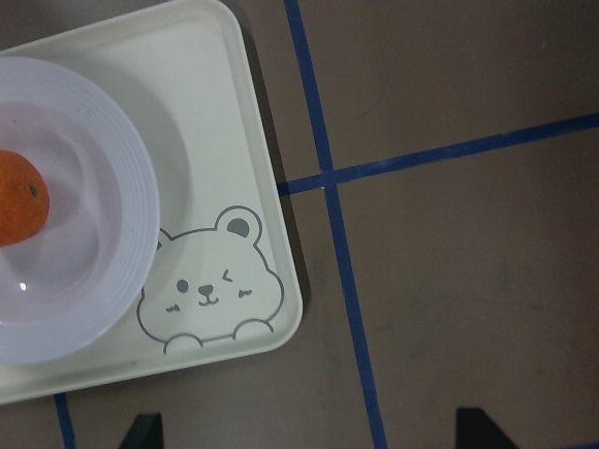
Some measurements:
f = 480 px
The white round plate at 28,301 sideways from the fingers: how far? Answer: 20.5cm to the left
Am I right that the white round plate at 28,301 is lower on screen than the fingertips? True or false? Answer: False
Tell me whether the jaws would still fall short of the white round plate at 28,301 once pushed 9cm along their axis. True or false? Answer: True
